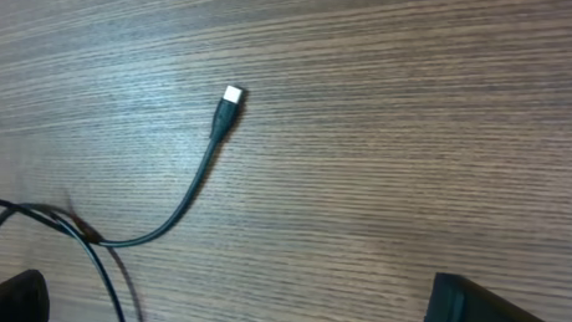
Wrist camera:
Report the depth value at the surface at 253,11.

Roughly 0.196 m from the viewpoint.

the surface at 177,4 or the surface at 444,138 nearer to camera

The surface at 444,138 is nearer.

Does the gap between the lens and the surface at 95,46 exceed 0.51 m? Return a boolean.

False

How far away from the viewer does the surface at 194,137 sit?

0.207 m.

What depth does the camera see the surface at 297,143 at?

About 0.190 m.

The surface at 253,11 and the surface at 297,143: distance?

It comes to 0.069 m.

What's the range from the camera to the surface at 439,126?

Estimated at 0.172 m.

